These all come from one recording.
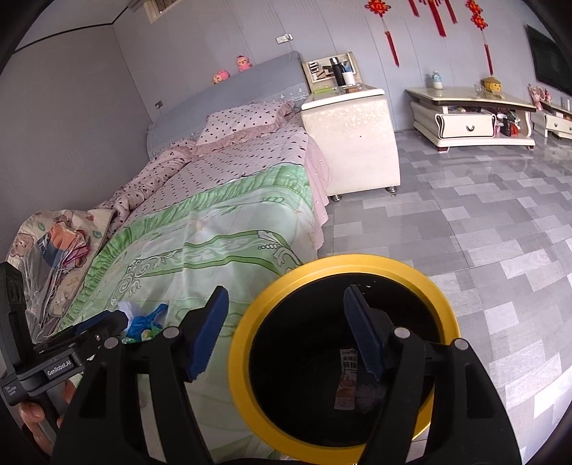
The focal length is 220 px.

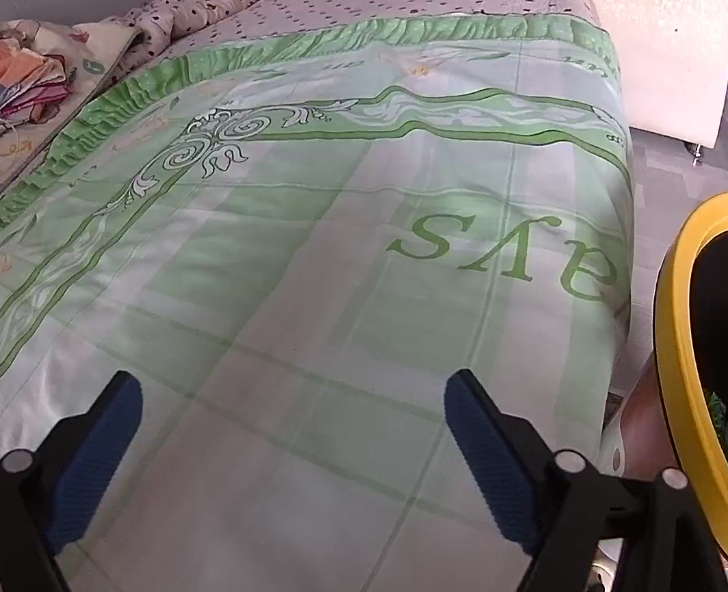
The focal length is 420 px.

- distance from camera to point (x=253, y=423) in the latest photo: 22.7 cm
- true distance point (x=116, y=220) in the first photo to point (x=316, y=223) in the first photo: 126.2 cm
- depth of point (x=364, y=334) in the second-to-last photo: 8.5 cm
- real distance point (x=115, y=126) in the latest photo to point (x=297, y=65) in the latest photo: 37.0 cm
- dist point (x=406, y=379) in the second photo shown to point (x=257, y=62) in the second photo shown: 72.2 cm
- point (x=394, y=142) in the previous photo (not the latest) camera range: 98.8 cm
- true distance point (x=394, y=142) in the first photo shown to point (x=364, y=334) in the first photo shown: 116.7 cm
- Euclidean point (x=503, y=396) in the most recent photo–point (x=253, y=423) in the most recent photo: 13.8 cm
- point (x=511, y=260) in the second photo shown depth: 26.2 cm
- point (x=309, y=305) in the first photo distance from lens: 31.9 cm
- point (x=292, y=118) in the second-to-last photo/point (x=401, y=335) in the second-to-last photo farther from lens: Point (x=292, y=118) in the second-to-last photo
